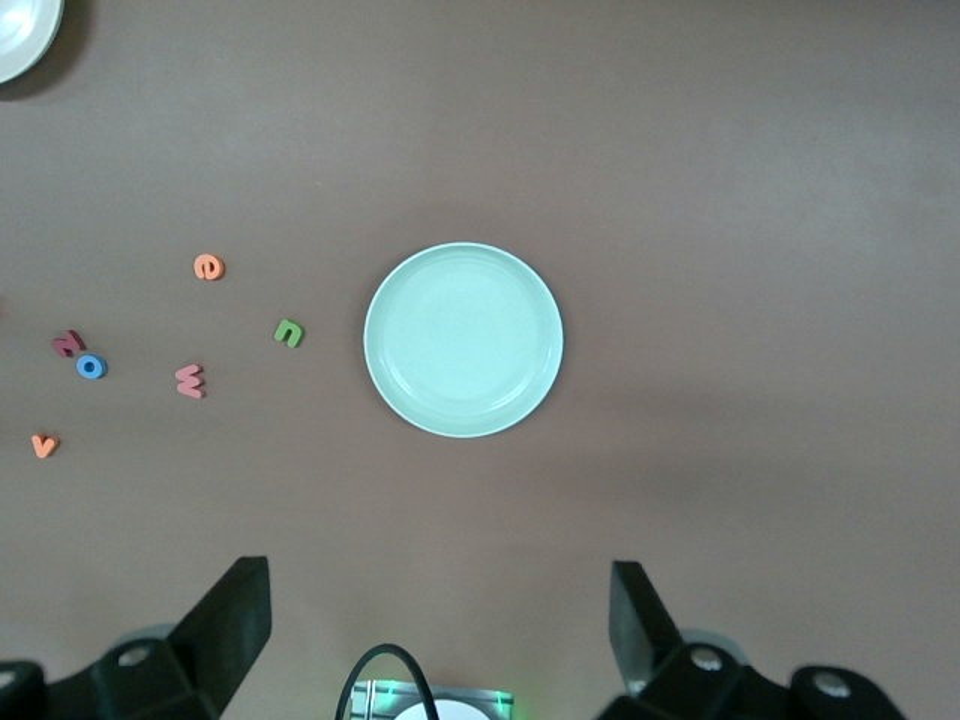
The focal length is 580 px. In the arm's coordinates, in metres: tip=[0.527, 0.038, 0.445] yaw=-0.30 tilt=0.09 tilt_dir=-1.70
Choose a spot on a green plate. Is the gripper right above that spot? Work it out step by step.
Green plate: pixel (464, 339)
Going straight down, the gripper lands at: (462, 334)
Offset right in the picture ≈ 0.002 m
Offset up in the picture ≈ -0.007 m
Picture right, in the arm's axes = (cos(yaw), sin(yaw)) = (cos(-0.30), sin(-0.30)) = (0.955, -0.296)
Picture up, in the arm's axes = (-sin(yaw), cos(yaw)) = (0.296, 0.955)
Move = offset right · picture right + offset up · picture up = 0.002 · (0.955, -0.296) + (-0.007) · (0.296, 0.955) = (0.000, -0.007) m
Goal = tip + move = (0.527, 0.038) + (0.000, -0.007) = (0.527, 0.031) m
Length of the move = √(0.000² + (-0.007)²) = 0.007 m
Lined up (within 0.02 m)? 0.007 < 0.02, so yes
